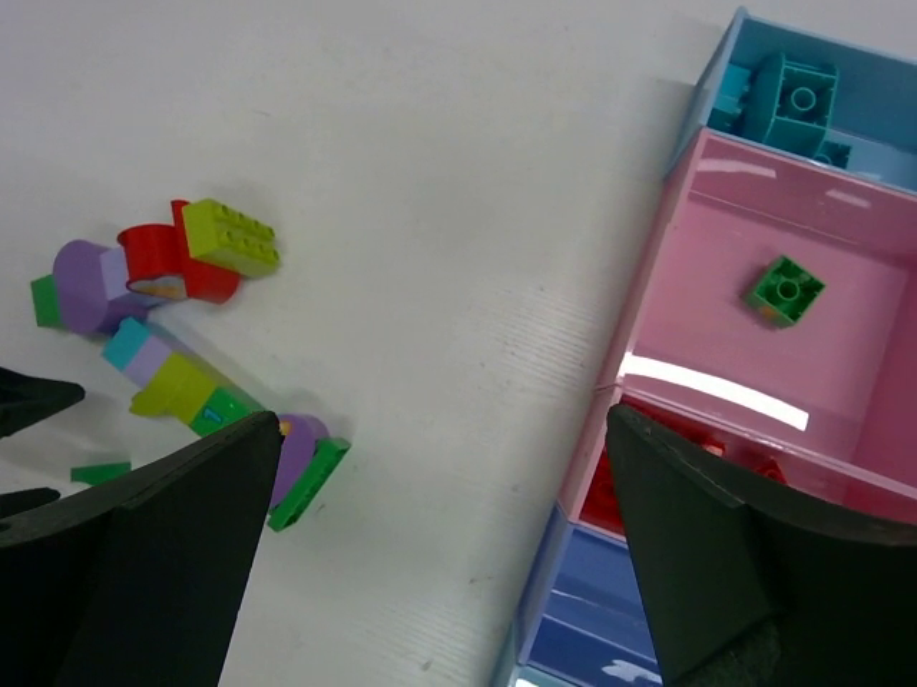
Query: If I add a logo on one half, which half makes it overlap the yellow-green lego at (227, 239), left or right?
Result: left
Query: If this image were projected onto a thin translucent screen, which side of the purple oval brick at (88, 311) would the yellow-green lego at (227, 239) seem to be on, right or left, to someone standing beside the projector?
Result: right
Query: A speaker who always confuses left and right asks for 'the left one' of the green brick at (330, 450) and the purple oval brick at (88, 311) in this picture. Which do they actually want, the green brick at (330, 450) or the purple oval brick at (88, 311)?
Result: the green brick
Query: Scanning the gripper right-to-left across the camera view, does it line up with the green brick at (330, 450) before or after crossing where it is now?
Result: after
